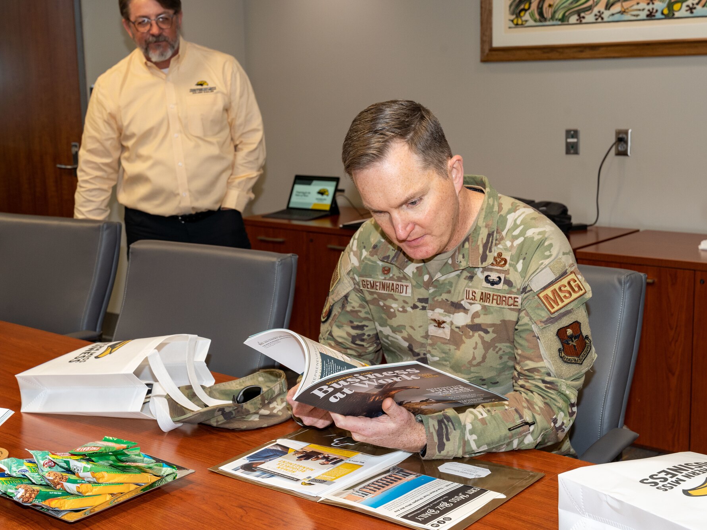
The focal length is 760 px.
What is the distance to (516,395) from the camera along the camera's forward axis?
4.45 feet

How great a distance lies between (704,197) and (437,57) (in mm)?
1492

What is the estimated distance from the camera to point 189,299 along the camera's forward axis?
1984 millimetres

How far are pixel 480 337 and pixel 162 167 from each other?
2001 mm

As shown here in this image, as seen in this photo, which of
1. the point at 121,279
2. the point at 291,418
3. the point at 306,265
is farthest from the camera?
the point at 121,279

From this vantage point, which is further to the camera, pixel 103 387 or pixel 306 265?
pixel 306 265

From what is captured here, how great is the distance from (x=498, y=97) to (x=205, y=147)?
1501 mm

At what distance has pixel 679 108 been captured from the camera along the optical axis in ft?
10.6

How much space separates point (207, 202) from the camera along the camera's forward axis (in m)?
3.19

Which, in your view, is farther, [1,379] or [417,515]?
[1,379]

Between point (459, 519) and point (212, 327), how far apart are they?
3.38 ft

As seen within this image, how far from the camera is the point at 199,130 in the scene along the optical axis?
10.4 feet

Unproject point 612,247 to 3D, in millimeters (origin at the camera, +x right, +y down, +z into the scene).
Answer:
(1004, -68, 2969)

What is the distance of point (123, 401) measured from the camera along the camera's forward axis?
1433 millimetres

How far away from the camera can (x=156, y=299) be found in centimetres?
206

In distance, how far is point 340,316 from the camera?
1698 mm

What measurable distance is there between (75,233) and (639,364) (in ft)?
6.72

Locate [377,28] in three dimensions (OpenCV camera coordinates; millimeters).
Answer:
(131, -1297, 4175)

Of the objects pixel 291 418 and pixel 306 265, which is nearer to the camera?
pixel 291 418

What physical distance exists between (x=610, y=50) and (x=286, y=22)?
2039 millimetres

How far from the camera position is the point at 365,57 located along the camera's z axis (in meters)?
4.25

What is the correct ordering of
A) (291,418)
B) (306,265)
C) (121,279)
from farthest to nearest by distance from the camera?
(121,279)
(306,265)
(291,418)

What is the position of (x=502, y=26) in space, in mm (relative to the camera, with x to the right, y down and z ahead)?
(710, -1140, 3644)
